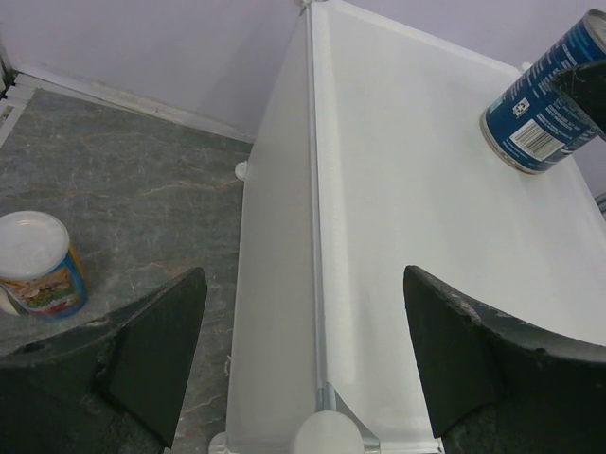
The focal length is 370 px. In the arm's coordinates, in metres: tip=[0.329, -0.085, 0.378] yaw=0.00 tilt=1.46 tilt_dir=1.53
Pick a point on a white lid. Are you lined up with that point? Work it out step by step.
White lid: at (34, 238)
Where the gripper would land, going straight down: (201, 400)
Gap right in the picture: about -0.178 m
Gap up in the picture: about 0.107 m
Picture right, in the arm's axes = (cos(yaw), sin(yaw)) = (cos(0.00), sin(0.00)) = (1.000, 0.000)
Picture up, in the arm's axes = (-sin(yaw), cos(yaw)) = (0.000, 1.000)
Move = gap right * picture right + gap up * picture up = -0.178 * (1.000, 0.000) + 0.107 * (0.000, 1.000) = (-0.178, 0.107) m
New position = tip + move = (0.329, -0.085) + (-0.178, 0.107) = (0.151, 0.022) m
Length of the move = sqrt((-0.178)^2 + 0.107^2) = 0.208 m
Lined up (within 0.02 m)? 0.208 >= 0.02, so no
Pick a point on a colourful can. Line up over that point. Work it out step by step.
Colourful can: at (41, 267)
Where the gripper would land, going straight down: (201, 400)
Gap right in the picture: about -0.165 m
Gap up in the picture: about 0.083 m
Picture right, in the arm's axes = (cos(yaw), sin(yaw)) = (cos(0.00), sin(0.00)) = (1.000, 0.000)
Picture up, in the arm's axes = (-sin(yaw), cos(yaw)) = (0.000, 1.000)
Move = gap right * picture right + gap up * picture up = -0.165 * (1.000, 0.000) + 0.083 * (0.000, 1.000) = (-0.165, 0.083) m
New position = tip + move = (0.329, -0.085) + (-0.165, 0.083) = (0.164, -0.002) m
Length of the move = sqrt((-0.165)^2 + 0.083^2) = 0.185 m
Lined up before the move (within 0.02 m)? 0.185 >= 0.02, so no
